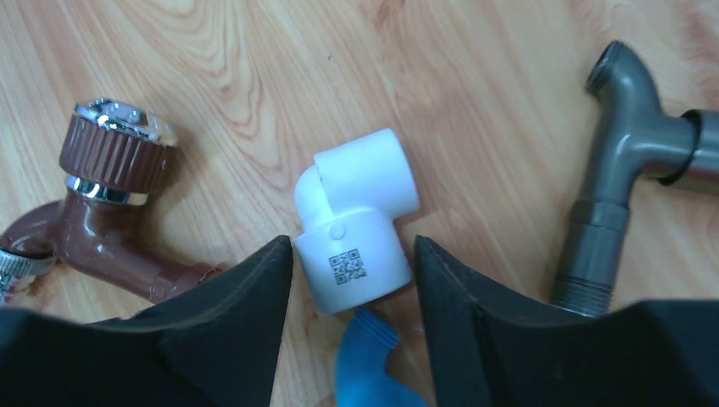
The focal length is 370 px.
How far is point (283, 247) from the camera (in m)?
0.131
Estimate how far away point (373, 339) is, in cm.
13.5
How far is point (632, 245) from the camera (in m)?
0.146
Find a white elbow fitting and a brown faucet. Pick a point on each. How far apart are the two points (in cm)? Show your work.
White elbow fitting: at (355, 190), depth ≈ 12.5 cm
Brown faucet: at (78, 231), depth ≈ 14.3 cm
Offset in the image plane ≈ 11.2 cm
Depth offset = 14.3 - 12.5 = 1.8 cm
Total distance = sqrt(offset in the image plane^2 + depth offset^2) = sqrt(11.2^2 + 1.8^2) = 11.3 cm
